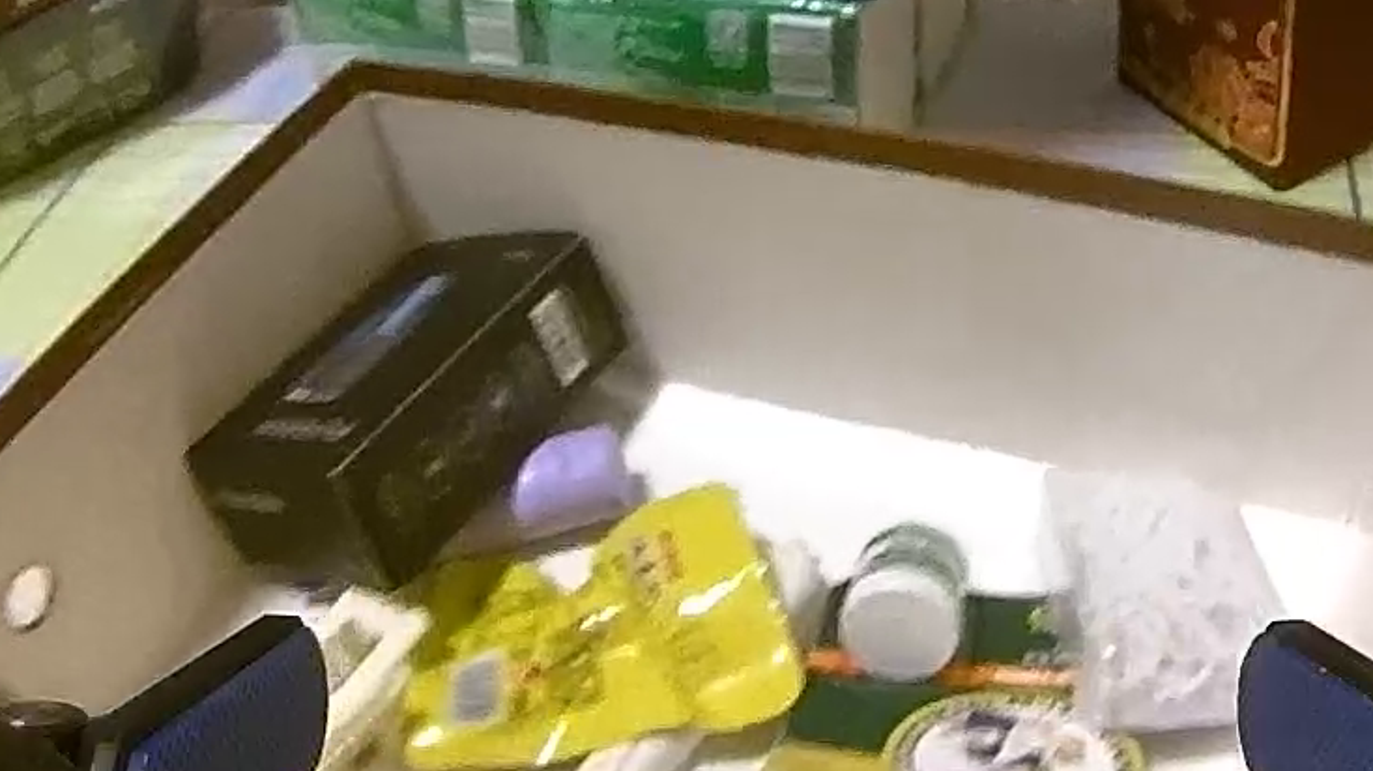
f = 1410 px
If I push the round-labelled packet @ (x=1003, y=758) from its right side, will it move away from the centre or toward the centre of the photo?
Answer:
Toward the centre
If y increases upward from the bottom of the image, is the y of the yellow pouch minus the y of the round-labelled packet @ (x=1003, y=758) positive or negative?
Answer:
Positive
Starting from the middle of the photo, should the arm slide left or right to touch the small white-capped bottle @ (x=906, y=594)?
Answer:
Right
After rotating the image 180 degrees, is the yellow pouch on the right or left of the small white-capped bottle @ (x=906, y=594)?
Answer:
Right
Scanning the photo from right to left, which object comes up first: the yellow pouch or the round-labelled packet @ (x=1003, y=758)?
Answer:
The round-labelled packet
